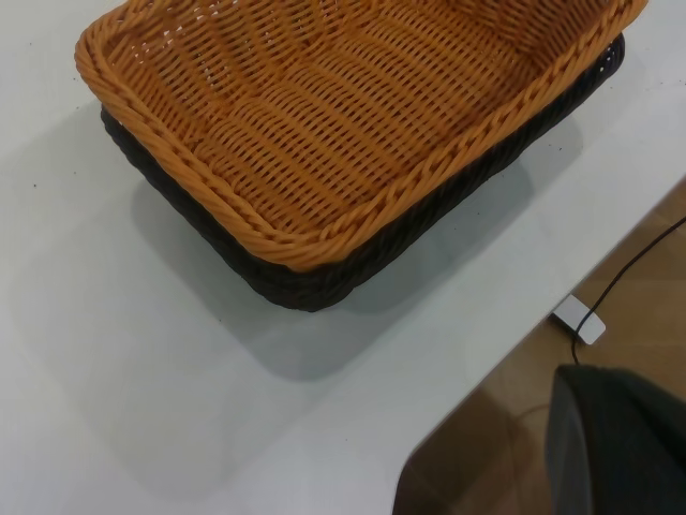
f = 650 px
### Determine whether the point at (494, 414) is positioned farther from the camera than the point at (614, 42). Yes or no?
yes

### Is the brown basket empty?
Yes, the part of the brown basket in view is empty.

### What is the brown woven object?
It is a wicker-style basket.

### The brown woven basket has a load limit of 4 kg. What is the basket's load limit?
The basket's load limit is 4 kg.

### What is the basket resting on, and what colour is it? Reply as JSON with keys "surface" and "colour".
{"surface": "table", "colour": "white"}

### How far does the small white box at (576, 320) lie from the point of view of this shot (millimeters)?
1385

